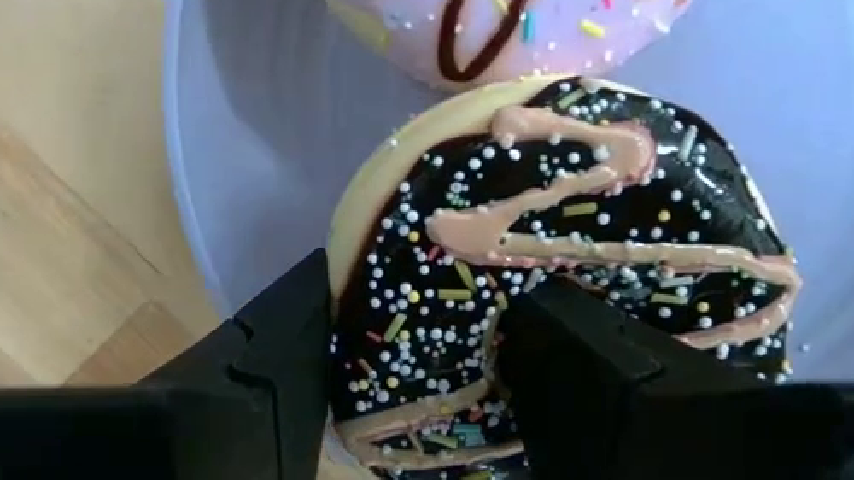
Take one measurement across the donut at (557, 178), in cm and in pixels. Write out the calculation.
Real span ≈ 7.0 cm
Opposite edges: (332, 345), (754, 188)
Apparent span = √((754 − 332)² + (345 − 188)²) = 450 px
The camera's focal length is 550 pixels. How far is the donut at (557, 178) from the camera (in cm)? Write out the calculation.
Depth = focal length × real span ÷ apparent span = 550 × 7.0 ÷ 450 = 8.6 cm
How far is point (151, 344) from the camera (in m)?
0.146
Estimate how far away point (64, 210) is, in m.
0.141
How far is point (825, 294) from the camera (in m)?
0.136
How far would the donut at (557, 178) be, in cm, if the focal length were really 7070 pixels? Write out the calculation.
Depth = focal length × real span ÷ apparent span = 7070 × 7.0 ÷ 450 = 110.0 cm
